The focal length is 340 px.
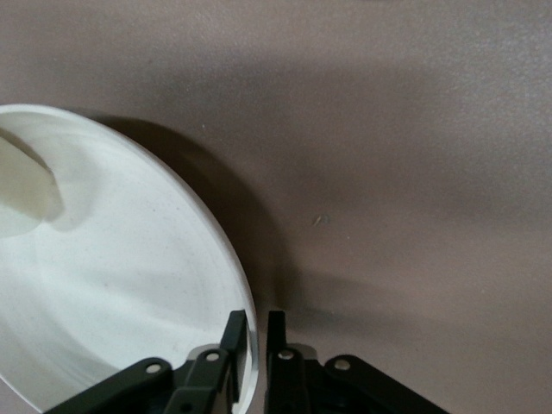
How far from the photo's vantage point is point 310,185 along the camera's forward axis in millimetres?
139

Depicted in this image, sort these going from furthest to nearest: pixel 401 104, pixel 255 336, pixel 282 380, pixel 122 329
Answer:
pixel 122 329 > pixel 255 336 > pixel 401 104 > pixel 282 380

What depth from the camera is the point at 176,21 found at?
13.3cm

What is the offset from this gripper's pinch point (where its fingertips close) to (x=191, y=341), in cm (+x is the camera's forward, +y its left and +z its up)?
(1.7, 3.6, -1.3)

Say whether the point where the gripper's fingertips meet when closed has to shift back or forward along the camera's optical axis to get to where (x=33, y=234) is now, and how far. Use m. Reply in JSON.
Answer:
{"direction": "forward", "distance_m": 0.026}

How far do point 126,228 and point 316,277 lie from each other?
99 millimetres

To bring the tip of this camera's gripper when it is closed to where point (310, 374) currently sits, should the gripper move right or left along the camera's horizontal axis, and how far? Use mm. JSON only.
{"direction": "right", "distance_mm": 22}

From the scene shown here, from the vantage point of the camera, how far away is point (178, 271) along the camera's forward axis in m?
0.169

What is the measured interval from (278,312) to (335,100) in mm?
96

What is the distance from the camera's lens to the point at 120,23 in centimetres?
14.0

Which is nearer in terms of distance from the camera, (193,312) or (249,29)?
(249,29)

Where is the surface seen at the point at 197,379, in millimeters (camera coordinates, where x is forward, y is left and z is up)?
(103, 25, -53)

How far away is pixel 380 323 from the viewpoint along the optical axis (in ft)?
0.492

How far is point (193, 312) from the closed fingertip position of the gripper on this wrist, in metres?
0.036

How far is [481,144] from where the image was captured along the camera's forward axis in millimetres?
116

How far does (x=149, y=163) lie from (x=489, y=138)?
0.127 metres

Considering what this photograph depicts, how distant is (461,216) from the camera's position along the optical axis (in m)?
0.126

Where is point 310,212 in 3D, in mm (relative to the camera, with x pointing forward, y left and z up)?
(143, -14, -2)

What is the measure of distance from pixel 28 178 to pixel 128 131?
53 millimetres

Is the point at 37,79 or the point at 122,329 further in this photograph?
the point at 122,329

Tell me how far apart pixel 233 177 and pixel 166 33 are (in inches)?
2.55

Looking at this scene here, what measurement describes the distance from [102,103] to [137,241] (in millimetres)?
69

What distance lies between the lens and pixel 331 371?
107 millimetres

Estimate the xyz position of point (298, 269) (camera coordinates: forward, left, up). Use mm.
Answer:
(153, -9, -28)

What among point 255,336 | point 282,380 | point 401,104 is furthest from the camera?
point 255,336

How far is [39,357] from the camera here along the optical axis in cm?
21.0

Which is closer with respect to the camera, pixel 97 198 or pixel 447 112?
pixel 447 112
